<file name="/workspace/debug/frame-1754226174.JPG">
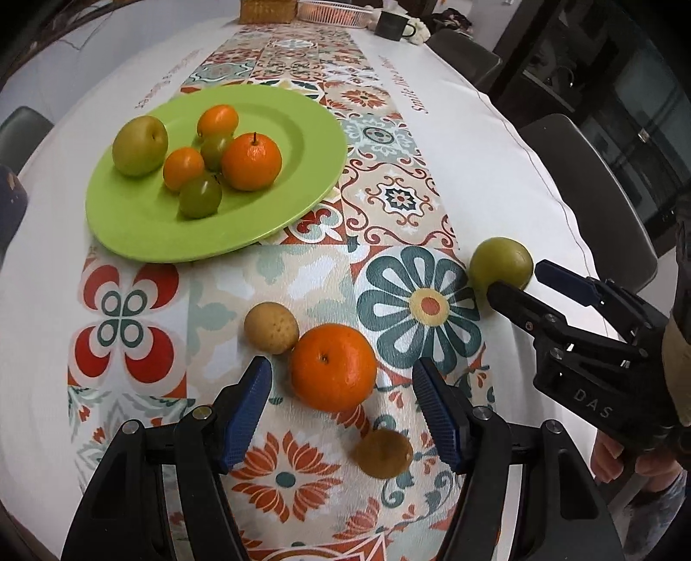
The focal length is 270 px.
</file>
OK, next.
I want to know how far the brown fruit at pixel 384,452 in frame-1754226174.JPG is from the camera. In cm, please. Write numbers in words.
eleven centimetres
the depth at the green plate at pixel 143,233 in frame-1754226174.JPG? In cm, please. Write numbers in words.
thirteen centimetres
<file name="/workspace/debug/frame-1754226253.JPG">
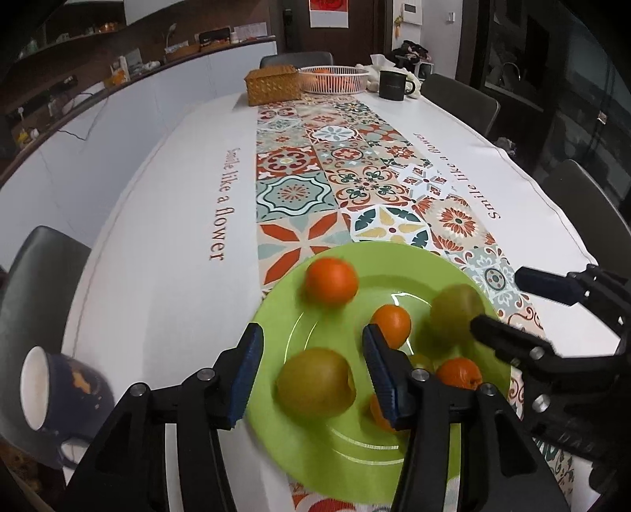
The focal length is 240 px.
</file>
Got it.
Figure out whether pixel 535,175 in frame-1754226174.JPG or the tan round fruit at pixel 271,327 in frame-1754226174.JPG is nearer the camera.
the tan round fruit at pixel 271,327 in frame-1754226174.JPG
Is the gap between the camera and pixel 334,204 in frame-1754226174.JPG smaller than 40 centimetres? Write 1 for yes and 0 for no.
1
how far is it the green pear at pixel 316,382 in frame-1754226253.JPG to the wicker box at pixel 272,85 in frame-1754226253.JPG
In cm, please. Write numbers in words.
seventy-three centimetres
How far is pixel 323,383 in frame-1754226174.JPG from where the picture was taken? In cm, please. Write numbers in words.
eleven centimetres
